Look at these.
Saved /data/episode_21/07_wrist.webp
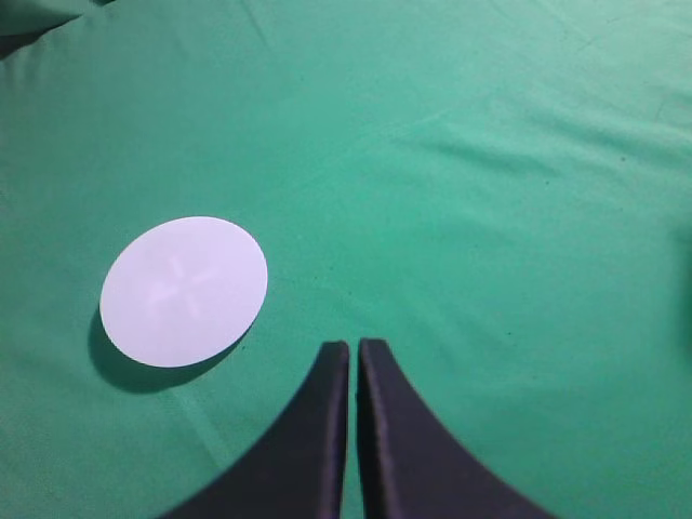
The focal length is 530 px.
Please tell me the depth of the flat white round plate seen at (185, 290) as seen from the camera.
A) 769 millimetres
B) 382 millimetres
B

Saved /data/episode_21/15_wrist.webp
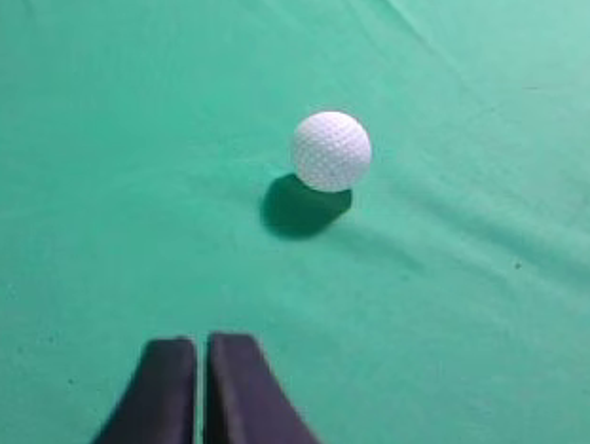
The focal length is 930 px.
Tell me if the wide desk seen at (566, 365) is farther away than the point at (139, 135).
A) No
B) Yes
A

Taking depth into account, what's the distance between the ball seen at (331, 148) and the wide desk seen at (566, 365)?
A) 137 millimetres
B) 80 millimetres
A

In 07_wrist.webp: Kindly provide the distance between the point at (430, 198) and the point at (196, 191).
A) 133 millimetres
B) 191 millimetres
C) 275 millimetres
B

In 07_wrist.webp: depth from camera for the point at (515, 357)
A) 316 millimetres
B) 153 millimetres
A

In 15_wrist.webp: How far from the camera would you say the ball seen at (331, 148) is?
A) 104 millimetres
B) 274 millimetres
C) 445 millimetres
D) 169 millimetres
C

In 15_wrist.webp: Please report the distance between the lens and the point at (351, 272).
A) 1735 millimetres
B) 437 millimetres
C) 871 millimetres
B

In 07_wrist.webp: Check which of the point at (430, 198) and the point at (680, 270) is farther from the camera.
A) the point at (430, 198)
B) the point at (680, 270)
A

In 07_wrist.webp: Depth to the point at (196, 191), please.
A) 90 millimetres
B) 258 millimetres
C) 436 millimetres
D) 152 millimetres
C

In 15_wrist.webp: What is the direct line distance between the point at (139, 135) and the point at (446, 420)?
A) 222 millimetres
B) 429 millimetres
A

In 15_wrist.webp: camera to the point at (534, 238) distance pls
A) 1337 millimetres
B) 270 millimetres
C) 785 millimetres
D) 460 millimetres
D

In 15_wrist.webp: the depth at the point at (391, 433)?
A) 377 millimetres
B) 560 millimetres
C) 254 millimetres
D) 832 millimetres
A

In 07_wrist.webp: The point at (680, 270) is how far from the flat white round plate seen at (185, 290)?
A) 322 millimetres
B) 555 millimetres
A

